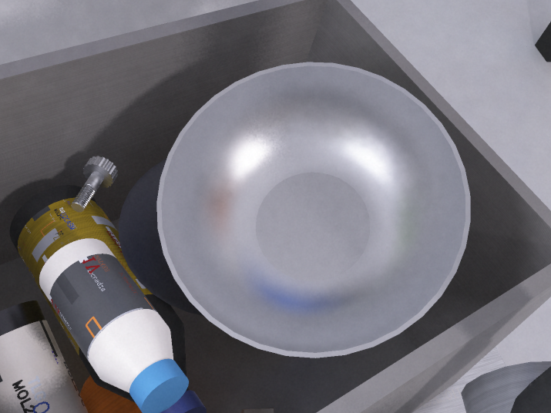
Q: If you measured from the camera, would the bowl at <314, 209> or the bottle at <114, 324> be closer?
A: Going with the bottle.
Q: Does the gap between the lens and the bolt at <96, 178> exceed 90 centimetres? Return a boolean.
A: false
Q: From this vantage point, how far off is the point at <14, 351>? Give it in cm.
A: Estimated at 45.9 centimetres.
Q: Which object, the point at <504, 17> or the point at <203, 218>, has more distance to the camera?
A: The point at <504, 17>, I'd say.
Q: How far does the camera sit from the point at <534, 325>? Give it in cm.
A: Its depth is about 159.4 centimetres.
Q: I'm checking: the point at <307, 10> further than 20 centimetres from the camera? Return a boolean.
A: true
Q: Please determine how far apart the point at <506, 80> and the bowl at <314, 209> are. Give it in cm.
A: Estimated: 176.5 centimetres.
